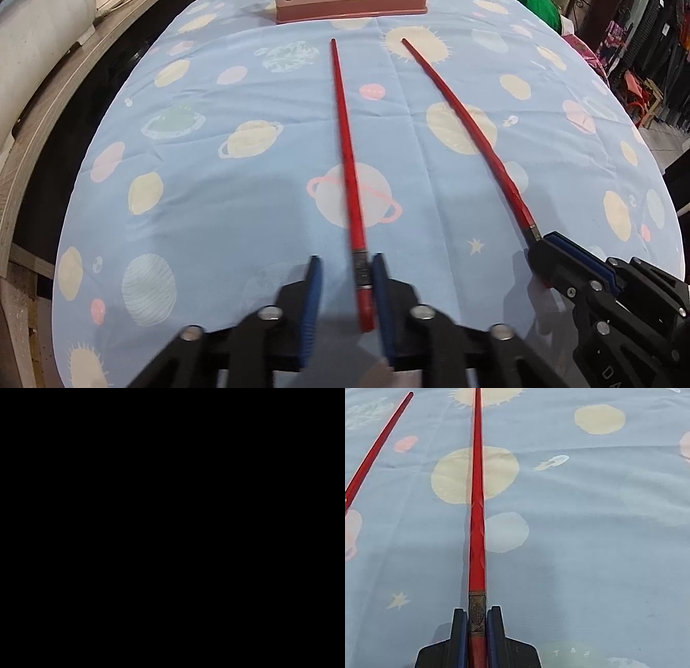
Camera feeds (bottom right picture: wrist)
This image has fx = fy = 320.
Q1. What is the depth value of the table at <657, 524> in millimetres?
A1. That's 145mm.

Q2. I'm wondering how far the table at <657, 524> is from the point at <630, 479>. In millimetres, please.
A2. Somewhere around 32mm.

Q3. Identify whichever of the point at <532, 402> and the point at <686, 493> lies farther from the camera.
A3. The point at <532, 402> is farther.

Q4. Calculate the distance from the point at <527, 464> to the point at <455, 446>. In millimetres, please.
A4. I'd say 54mm.

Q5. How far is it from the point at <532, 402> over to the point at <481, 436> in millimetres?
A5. That's roughly 52mm.

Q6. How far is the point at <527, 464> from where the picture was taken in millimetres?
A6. I'd say 185mm.

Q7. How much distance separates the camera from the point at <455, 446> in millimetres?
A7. Somewhere near 206mm.

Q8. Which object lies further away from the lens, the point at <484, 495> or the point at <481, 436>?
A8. Farther: the point at <481, 436>

